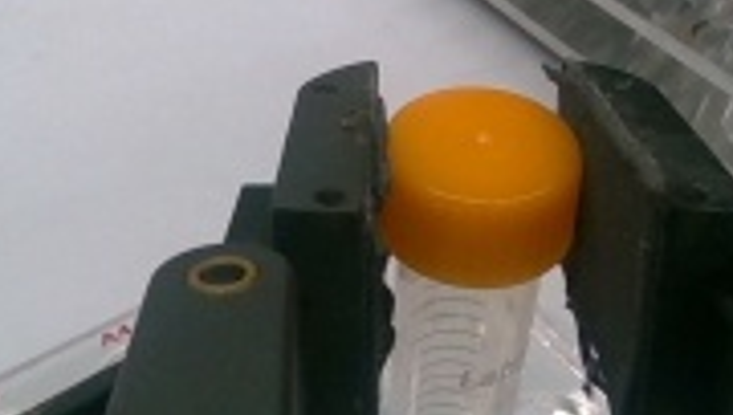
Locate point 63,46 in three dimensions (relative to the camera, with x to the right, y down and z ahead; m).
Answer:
(-0.116, -0.062, 0.335)

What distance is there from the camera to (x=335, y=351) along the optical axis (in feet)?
0.268

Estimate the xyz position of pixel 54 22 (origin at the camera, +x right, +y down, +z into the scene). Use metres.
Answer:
(-0.123, -0.073, 0.346)

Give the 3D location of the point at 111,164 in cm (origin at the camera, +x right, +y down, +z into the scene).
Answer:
(-8.3, -1.4, 29.1)

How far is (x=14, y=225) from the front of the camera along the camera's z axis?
270 mm

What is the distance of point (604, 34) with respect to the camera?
1.034 feet

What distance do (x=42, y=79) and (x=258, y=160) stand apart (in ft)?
0.298

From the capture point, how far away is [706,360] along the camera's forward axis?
82 millimetres

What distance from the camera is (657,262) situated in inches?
3.09

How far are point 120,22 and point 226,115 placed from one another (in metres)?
0.073

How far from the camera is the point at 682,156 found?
8.4 cm

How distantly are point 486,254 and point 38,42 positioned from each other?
289 millimetres

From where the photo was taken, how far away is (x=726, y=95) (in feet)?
0.910

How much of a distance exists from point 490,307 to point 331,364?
23 millimetres

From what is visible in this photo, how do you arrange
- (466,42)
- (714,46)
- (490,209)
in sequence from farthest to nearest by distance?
1. (466,42)
2. (714,46)
3. (490,209)

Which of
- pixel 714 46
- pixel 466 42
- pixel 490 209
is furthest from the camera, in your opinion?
pixel 466 42

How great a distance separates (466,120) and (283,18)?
10.59 inches

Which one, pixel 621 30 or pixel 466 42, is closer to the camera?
pixel 621 30

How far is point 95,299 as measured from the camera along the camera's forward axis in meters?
0.254

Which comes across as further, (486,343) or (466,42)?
(466,42)

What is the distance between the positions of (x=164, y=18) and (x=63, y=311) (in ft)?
0.479

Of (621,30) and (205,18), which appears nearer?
(621,30)

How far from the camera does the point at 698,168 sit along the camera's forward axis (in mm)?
82
